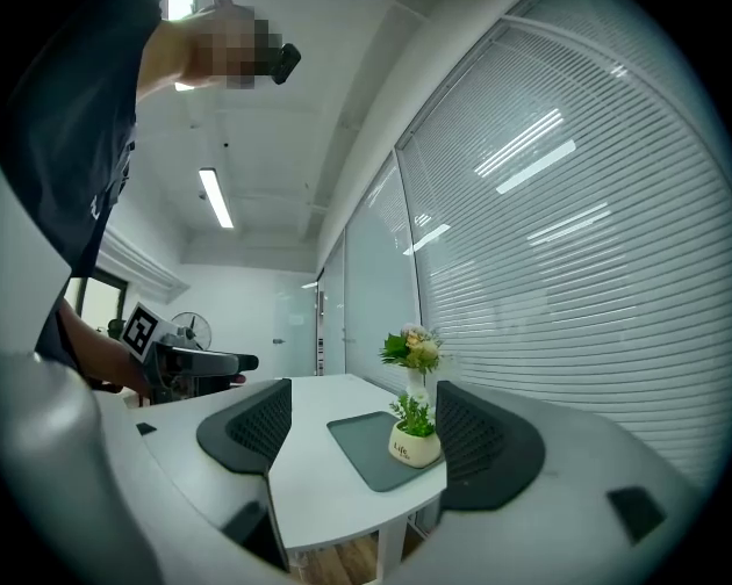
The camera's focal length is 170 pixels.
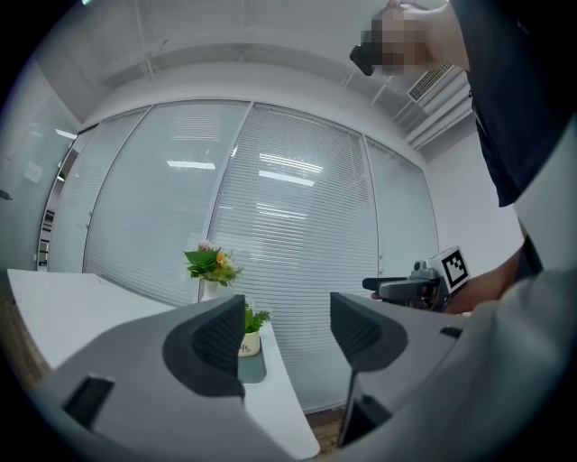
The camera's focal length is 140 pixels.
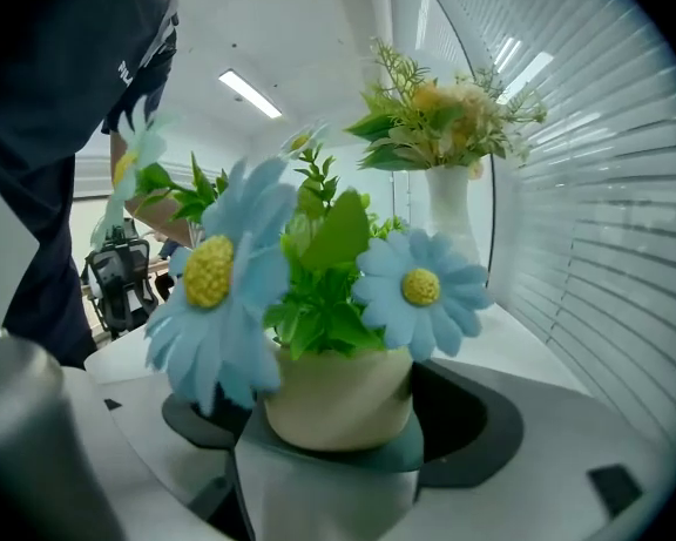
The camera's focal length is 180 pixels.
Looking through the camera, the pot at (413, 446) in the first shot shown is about 0.3 m away.
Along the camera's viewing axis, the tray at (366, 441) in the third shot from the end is 0.4 m out.
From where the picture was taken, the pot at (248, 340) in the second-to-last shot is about 0.3 m away.
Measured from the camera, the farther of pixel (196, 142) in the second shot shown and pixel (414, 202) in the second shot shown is pixel (414, 202) in the second shot shown.
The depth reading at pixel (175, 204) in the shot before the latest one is 0.6 m.
